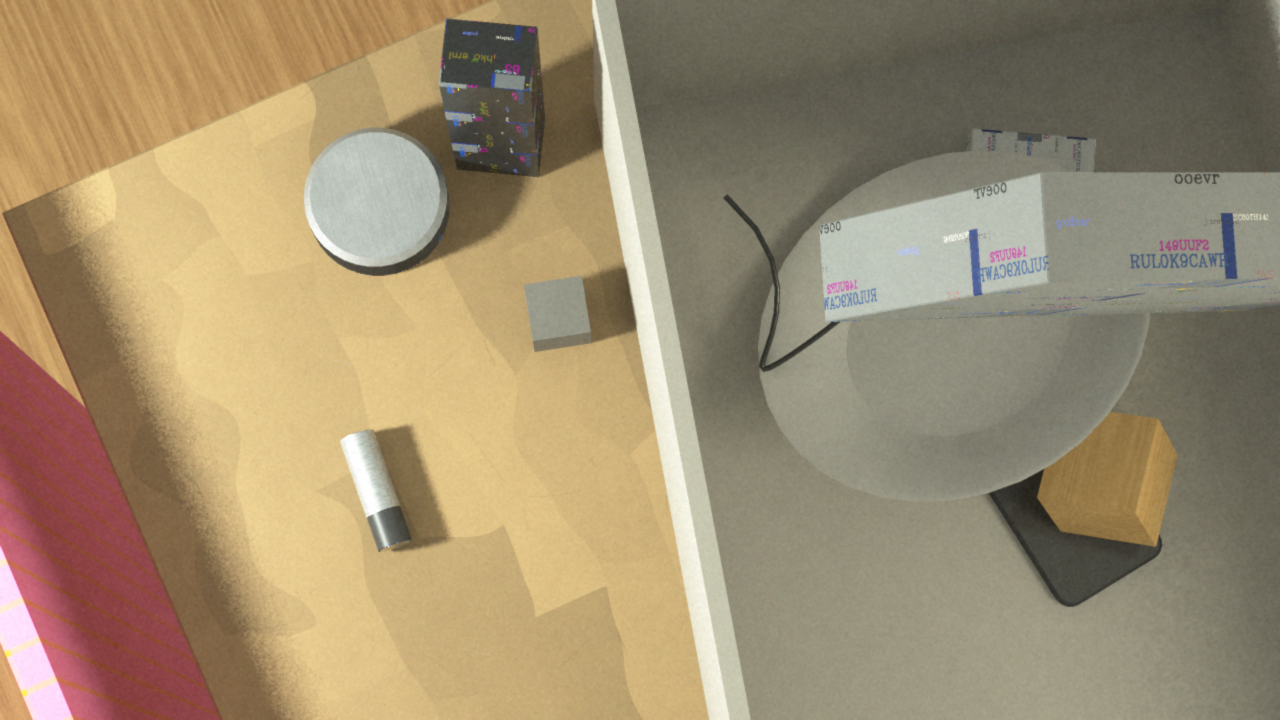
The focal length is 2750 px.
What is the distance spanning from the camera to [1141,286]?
133.5cm

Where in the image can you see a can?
[377, 201]

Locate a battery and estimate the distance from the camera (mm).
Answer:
(376,490), 1612 mm

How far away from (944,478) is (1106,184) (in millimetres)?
295

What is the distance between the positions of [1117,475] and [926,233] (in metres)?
0.263

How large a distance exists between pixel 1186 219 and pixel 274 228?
23.41 inches

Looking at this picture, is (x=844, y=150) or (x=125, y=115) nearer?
(x=844, y=150)

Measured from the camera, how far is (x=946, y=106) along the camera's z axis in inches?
66.06

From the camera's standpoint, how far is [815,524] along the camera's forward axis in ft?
5.346

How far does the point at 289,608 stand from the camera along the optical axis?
1620mm

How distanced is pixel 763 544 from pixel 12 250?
97.4cm

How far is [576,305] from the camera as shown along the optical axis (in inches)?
63.79

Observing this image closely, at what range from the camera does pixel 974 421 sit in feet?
5.145

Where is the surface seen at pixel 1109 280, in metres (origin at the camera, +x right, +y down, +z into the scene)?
(0.220, -0.037, 1.290)

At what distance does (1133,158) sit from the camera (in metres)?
1.673

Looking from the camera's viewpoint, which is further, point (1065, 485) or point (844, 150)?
point (844, 150)

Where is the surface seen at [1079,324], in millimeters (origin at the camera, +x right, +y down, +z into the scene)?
(251, -20, 1573)

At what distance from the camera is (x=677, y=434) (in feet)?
4.655

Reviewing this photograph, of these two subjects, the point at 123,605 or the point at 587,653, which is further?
the point at 123,605
